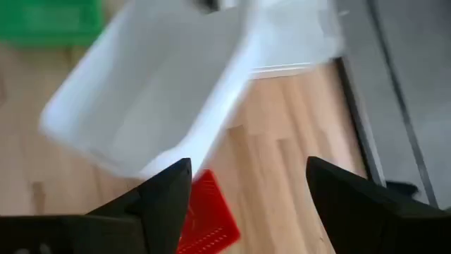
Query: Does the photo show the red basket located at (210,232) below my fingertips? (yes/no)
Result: Yes.
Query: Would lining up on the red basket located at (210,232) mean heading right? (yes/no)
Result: no
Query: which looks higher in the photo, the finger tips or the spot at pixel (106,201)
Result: The finger tips are higher in the photo.
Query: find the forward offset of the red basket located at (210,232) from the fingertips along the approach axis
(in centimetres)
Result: I'd say 16.5 cm.
